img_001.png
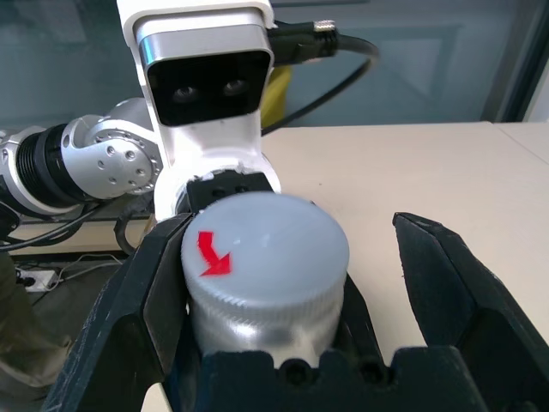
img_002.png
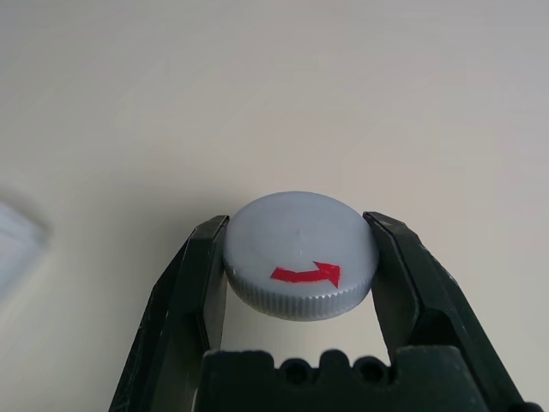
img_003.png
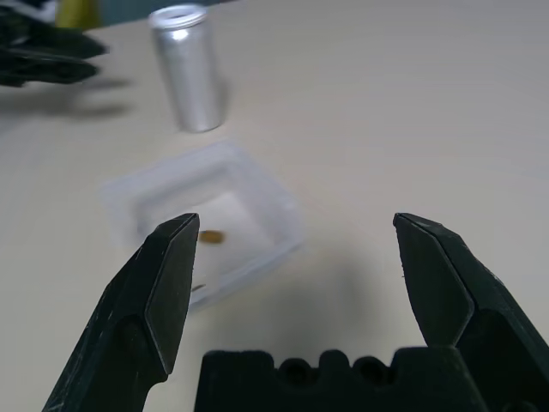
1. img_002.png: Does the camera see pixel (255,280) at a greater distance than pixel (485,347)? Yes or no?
Yes
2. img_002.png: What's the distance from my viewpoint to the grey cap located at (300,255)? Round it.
Along the camera's viewing axis, the grey cap located at (300,255) is 4 inches out.
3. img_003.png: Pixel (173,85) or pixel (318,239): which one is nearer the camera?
Of the two, pixel (173,85) and pixel (318,239), the one nearest the camera is pixel (318,239).
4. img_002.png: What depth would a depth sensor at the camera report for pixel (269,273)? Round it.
The picture puts pixel (269,273) at a depth of 4 inches.
